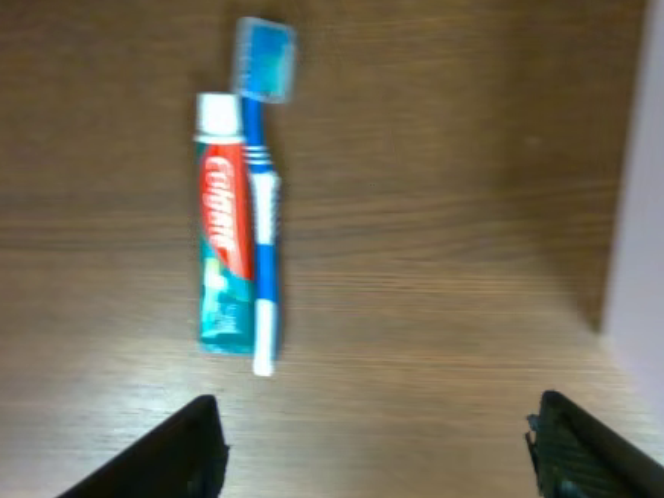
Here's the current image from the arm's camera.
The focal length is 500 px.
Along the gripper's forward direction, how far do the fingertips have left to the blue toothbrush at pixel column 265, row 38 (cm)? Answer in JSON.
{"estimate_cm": 17.4}
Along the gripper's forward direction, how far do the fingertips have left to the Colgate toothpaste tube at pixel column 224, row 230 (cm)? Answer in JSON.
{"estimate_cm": 15.5}
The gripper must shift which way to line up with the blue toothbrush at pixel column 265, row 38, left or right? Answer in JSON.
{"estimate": "left"}
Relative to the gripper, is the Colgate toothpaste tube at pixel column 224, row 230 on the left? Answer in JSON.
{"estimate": true}
